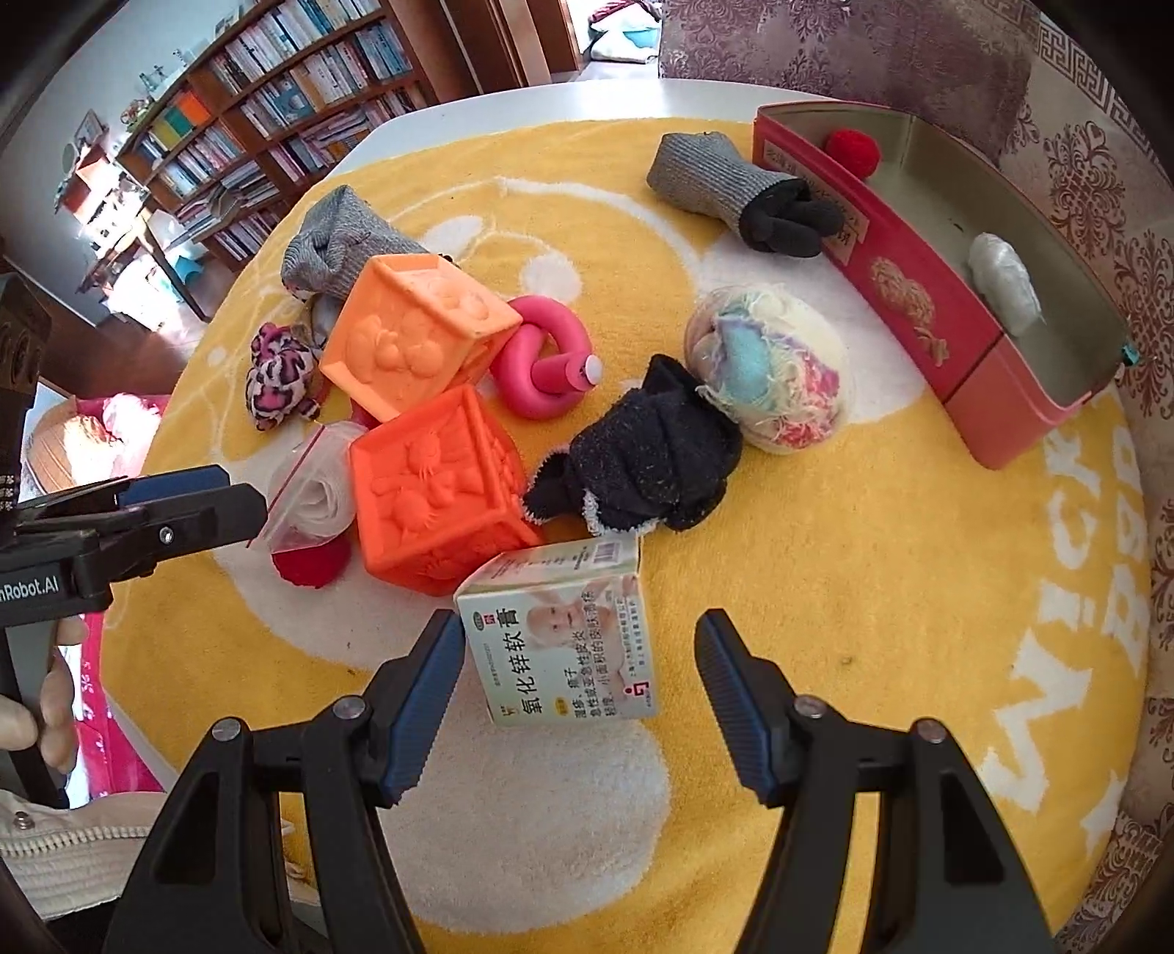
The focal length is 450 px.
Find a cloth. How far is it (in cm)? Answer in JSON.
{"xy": [658, 459], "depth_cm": 13.5}
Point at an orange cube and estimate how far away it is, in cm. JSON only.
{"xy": [417, 329], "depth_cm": 14.4}
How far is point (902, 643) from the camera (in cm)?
13.6
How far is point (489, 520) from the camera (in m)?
0.130
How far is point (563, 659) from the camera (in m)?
0.115
